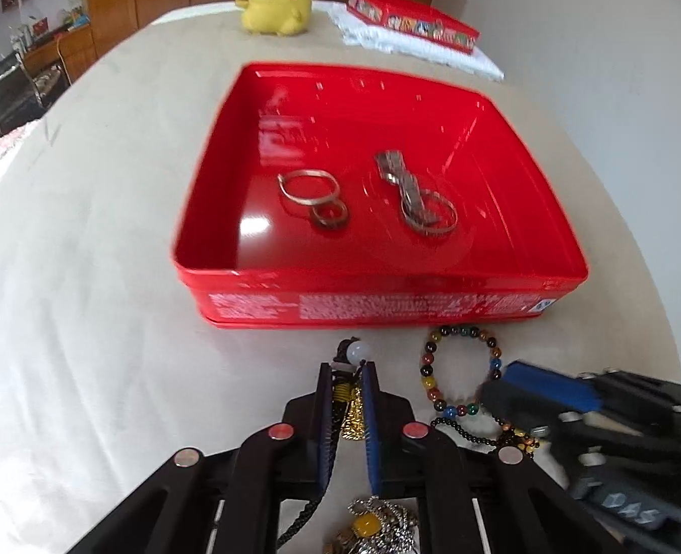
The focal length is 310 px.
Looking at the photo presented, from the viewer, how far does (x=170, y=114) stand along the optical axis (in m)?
0.278

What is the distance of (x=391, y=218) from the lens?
0.790 feet

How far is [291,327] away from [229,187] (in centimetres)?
11.7

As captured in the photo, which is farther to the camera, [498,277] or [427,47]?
[427,47]

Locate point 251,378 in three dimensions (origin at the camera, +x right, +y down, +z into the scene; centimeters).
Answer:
(-5.1, 5.8, 16.6)

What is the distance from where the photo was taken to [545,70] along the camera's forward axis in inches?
34.27

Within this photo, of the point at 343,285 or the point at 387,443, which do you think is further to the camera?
the point at 343,285

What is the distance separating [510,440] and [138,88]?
57.1cm

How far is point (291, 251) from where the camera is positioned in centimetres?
21.3

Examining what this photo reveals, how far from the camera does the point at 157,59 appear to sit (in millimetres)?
364

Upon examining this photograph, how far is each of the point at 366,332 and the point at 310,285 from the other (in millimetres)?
69

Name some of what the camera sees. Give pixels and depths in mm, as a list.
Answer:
- red tin (372, 297): 152 mm

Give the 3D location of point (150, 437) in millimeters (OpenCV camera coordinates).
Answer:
(-112, 92, 137)

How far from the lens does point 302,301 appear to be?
0.150 m

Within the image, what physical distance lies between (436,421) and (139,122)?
1.336ft

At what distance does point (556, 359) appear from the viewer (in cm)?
20.1

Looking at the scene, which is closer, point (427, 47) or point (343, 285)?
point (343, 285)

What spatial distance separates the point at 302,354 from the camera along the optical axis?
17.8 cm
